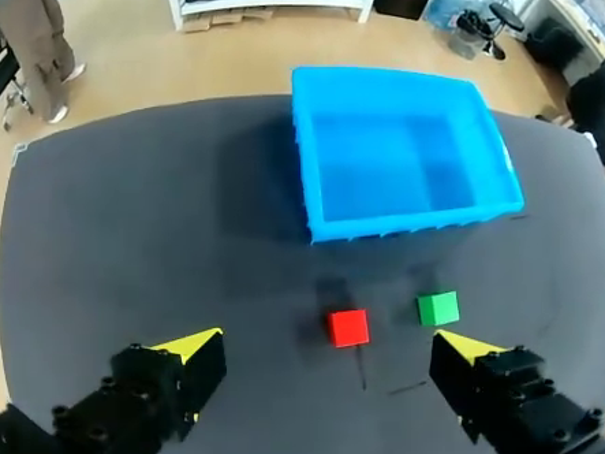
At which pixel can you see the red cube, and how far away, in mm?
(347, 327), 232 mm

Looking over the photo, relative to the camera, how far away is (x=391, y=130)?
31.7 centimetres

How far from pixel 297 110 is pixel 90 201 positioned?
0.818 ft

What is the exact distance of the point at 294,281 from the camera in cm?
26.7

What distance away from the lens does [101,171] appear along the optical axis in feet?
0.898

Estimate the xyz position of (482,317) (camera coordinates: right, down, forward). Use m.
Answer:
(0.203, 0.104, 0.269)

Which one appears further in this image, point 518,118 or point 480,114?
point 518,118

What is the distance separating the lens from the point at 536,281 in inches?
11.28

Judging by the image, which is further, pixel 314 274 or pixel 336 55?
pixel 336 55

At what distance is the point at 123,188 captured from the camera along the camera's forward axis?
277 mm

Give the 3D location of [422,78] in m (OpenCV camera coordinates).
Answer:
(0.128, -0.163, 0.264)

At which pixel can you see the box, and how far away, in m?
(400, 166), 0.306 m

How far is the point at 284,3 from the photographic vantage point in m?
1.235

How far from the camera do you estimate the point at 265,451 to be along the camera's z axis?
21.7cm

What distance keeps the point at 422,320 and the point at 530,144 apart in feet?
1.184

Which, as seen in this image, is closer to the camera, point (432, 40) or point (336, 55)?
point (336, 55)

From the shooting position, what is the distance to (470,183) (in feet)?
1.009

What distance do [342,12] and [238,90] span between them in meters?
0.903

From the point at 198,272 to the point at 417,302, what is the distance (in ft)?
0.718
